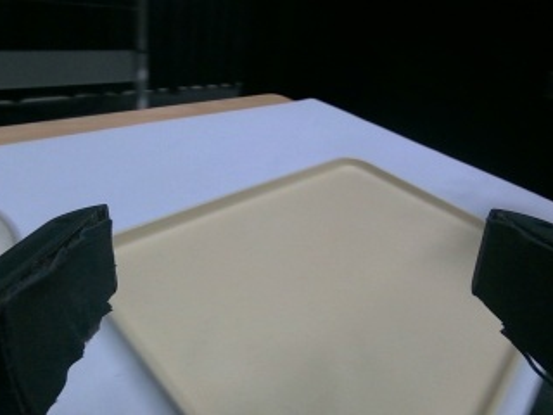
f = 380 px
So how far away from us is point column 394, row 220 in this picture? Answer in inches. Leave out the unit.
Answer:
16.3
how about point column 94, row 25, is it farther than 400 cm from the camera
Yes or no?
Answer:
No.
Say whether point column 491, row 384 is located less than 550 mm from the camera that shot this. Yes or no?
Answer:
Yes.
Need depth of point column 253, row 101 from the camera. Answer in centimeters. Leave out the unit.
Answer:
74.4
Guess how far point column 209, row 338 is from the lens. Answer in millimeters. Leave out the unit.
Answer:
240
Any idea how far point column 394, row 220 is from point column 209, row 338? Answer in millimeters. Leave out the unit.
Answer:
254
